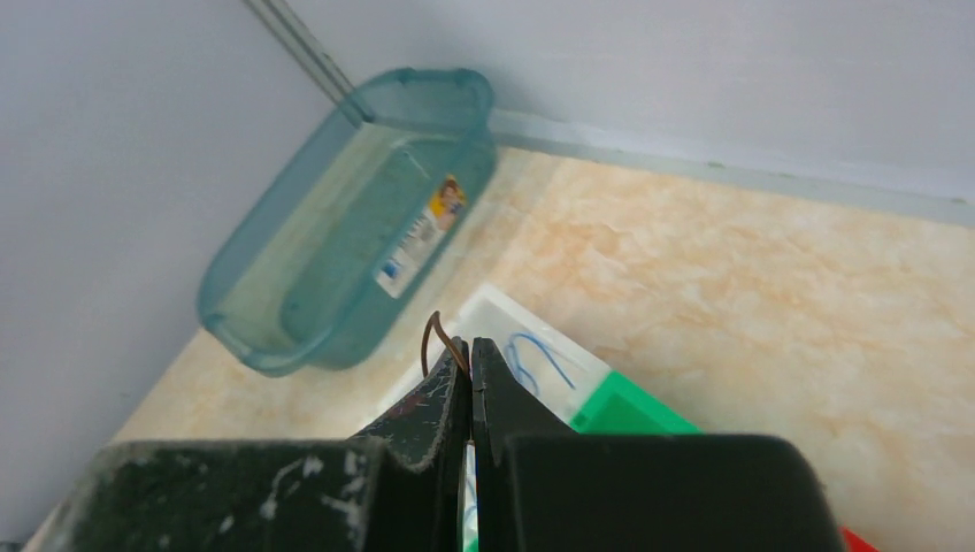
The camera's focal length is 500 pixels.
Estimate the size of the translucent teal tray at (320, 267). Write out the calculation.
True span ≈ 35.9 cm
Edges: (246, 363), (475, 72)
Span in the image = √((475 − 246)² + (363 − 72)²) = 370 px
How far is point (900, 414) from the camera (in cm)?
27.9
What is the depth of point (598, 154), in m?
0.491
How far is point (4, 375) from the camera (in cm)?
56.7
